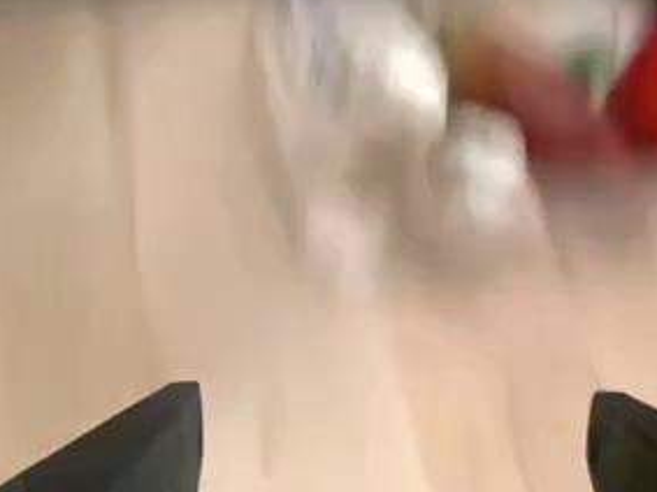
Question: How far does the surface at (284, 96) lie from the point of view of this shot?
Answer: 337 mm

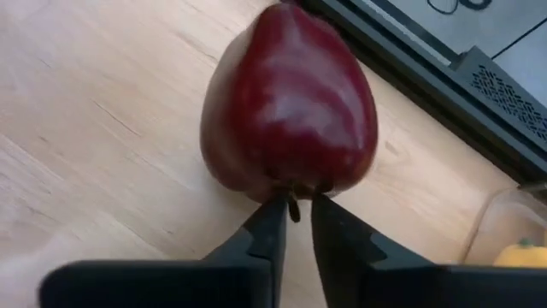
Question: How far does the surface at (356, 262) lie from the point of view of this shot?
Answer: 63 mm

